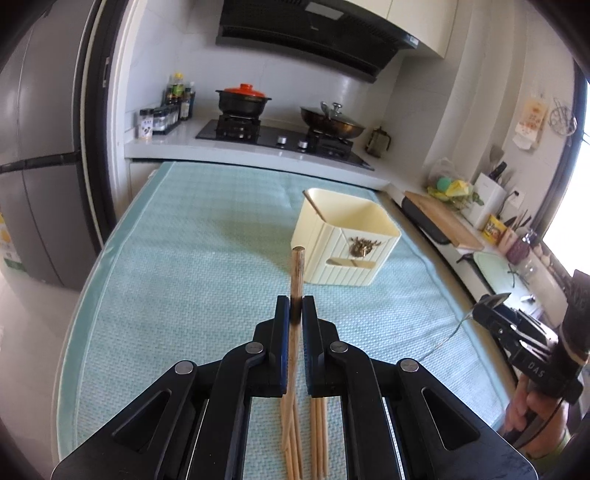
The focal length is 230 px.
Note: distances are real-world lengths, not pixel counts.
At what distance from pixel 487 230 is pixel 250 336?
1.092 m

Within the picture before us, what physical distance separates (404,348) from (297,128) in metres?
1.195

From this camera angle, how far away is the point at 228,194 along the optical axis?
1.838 feet

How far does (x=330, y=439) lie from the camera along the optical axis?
0.638ft

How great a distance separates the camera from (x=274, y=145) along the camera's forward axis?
0.806 meters

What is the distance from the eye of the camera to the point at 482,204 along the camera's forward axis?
769 millimetres

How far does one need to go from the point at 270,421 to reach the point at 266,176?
0.645 m

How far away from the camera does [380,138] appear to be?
1.167 metres

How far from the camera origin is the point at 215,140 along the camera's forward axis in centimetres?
72.1

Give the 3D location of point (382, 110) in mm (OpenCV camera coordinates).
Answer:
(559, -838, 1170)

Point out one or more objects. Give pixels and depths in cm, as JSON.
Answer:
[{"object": "teal mat", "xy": [184, 277], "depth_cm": 33.4}, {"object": "wok", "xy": [332, 124], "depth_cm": 84.3}, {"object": "wooden chopstick", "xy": [297, 273], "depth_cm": 14.1}, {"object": "red-lidded pot", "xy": [243, 100], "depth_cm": 75.8}, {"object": "cream ribbed utensil holder", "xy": [345, 246], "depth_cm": 34.6}]

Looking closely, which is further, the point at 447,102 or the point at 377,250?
the point at 447,102

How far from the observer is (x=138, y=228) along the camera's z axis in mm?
380

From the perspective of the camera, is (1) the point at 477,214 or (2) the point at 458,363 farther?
(1) the point at 477,214

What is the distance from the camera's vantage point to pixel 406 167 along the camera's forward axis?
1.041 m

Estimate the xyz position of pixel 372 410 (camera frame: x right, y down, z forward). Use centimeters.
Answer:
(2.0, 4.2, 4.5)

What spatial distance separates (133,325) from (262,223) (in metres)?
0.338

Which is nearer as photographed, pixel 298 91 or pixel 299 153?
pixel 299 153
